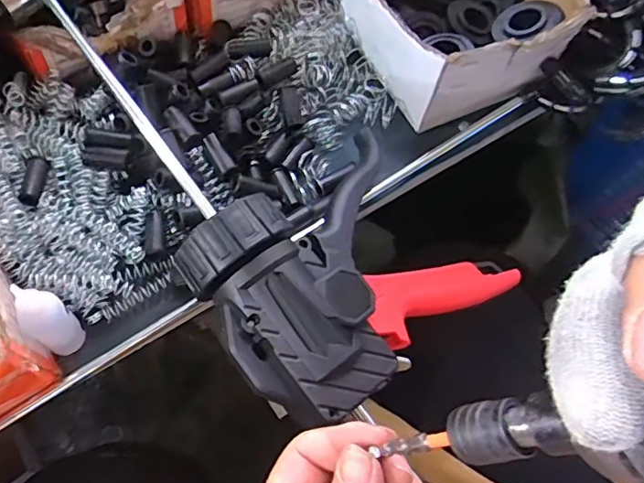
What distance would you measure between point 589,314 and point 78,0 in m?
0.432

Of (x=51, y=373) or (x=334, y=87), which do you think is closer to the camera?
(x=51, y=373)

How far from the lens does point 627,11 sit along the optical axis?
416 millimetres

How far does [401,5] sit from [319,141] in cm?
13.7

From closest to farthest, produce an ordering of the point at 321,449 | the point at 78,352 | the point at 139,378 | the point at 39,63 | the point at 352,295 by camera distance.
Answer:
the point at 321,449
the point at 352,295
the point at 78,352
the point at 39,63
the point at 139,378

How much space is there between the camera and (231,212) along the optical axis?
0.915ft

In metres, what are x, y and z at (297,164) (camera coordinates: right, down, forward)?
(-0.021, -0.058, 0.400)

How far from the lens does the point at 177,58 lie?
0.407m

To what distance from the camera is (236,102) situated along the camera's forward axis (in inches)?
15.63

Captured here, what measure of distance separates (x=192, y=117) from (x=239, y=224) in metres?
0.146

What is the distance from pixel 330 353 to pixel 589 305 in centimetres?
15.6

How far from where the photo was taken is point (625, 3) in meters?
0.413

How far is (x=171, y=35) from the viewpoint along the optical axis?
42.1 cm

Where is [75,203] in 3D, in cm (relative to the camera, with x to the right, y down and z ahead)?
(-17.1, -2.6, 34.7)

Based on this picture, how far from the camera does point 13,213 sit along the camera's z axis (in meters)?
0.319

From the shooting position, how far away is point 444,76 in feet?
1.268

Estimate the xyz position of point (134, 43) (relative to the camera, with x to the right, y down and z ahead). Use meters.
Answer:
(-0.144, -0.152, 0.393)

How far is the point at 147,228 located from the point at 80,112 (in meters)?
0.111

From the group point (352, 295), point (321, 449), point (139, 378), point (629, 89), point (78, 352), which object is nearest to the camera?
point (321, 449)

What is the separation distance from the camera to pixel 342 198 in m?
0.351

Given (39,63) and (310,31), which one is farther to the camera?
(310,31)

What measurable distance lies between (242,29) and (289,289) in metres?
0.272
